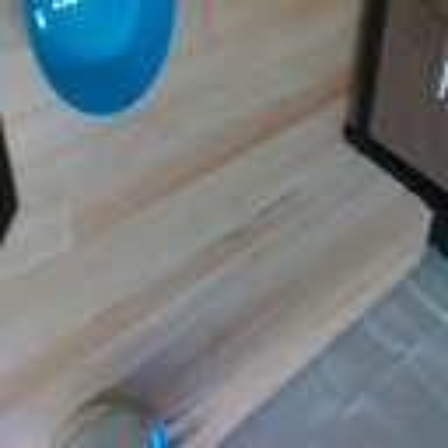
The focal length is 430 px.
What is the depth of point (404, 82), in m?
0.528
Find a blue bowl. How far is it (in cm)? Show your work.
Location: (99, 57)
Edge pixels: (36, 57), (162, 57)
Apparent size = 162 − 36 = 126 px
Actual size ≈ 9.5 cm
Distance = focal length × actual size ÷ apparent size = 430 × 9.5 ÷ 126 = 32.4 cm
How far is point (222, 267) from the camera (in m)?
0.531
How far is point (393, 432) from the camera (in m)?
0.761
